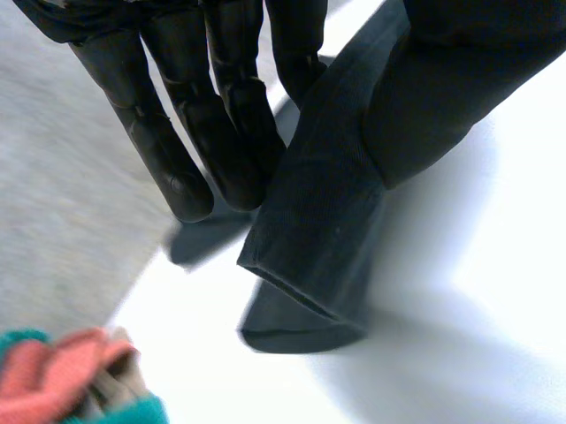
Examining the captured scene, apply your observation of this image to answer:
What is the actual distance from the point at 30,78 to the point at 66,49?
78 mm

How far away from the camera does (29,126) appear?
1.783 feet

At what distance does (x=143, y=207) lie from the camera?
637 mm

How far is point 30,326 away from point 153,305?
0.634ft

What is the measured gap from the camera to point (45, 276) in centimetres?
54.5

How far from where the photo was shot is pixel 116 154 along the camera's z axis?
615mm

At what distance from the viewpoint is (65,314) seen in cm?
55.8

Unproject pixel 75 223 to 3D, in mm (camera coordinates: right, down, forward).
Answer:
(-346, 15, 573)

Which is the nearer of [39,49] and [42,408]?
[42,408]

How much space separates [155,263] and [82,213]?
0.494ft

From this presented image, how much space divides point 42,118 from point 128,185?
16.4 centimetres

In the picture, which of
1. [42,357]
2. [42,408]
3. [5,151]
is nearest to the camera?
[42,408]

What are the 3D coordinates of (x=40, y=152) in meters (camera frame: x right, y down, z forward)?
(-0.390, -0.100, 0.550)

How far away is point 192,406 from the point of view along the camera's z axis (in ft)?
0.997

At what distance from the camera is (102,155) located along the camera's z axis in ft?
1.975

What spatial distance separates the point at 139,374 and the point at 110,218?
1.014 feet

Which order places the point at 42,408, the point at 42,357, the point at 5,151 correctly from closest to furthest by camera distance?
the point at 42,408 < the point at 42,357 < the point at 5,151

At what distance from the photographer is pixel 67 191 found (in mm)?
569

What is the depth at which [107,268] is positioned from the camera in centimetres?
59.7

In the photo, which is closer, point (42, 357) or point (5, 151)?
point (42, 357)

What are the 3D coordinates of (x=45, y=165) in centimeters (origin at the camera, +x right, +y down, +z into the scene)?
(-38.3, -8.0, 55.3)

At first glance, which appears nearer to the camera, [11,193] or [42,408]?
[42,408]

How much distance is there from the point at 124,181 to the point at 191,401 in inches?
17.17
